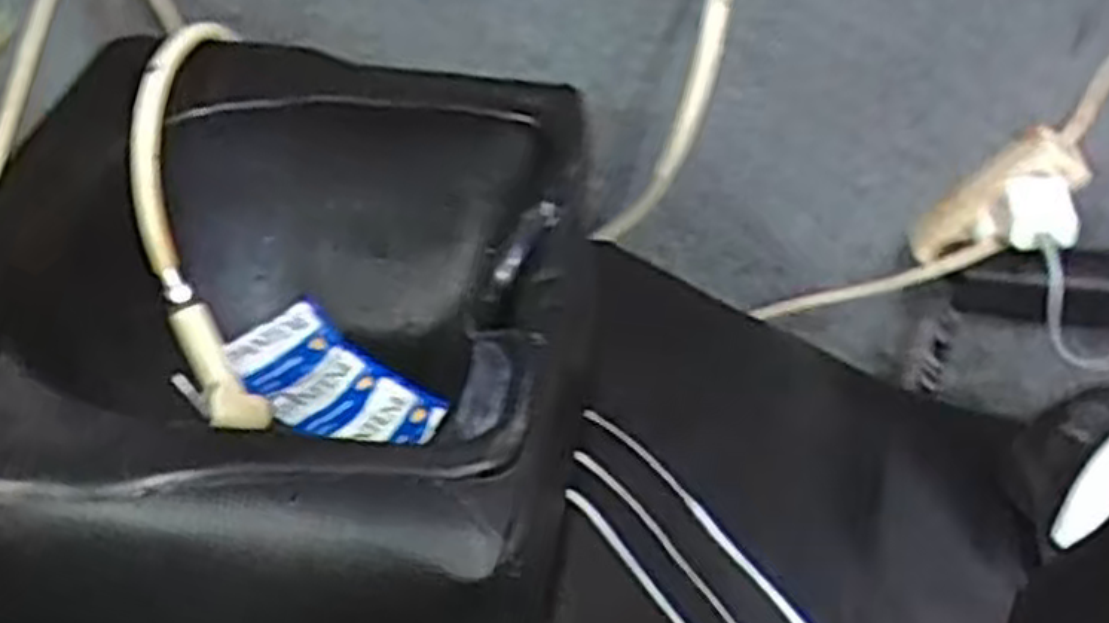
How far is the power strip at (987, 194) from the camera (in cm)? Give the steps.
Edges: (909, 249), (1080, 149)
True size ≈ 18.3 cm
Size in pixels = sqrt((1080 - 909)^2 + (249 - 149)^2) = 198 px
Focal length ≈ 1120 px
Distance from the camera = focal length * true size / size in pixels = 1120 * 18.3 / 198 = 103.5 cm
